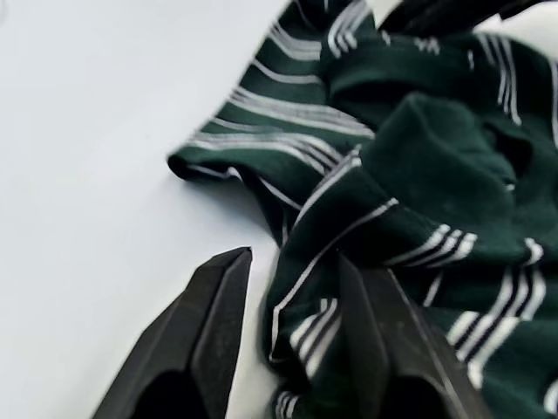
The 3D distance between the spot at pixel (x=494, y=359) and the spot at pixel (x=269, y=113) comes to 0.132 m.
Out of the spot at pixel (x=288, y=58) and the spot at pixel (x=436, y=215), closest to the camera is the spot at pixel (x=436, y=215).
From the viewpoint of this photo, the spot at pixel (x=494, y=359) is 0.078 m away.
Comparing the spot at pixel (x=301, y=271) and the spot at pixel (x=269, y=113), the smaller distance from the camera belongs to the spot at pixel (x=301, y=271).
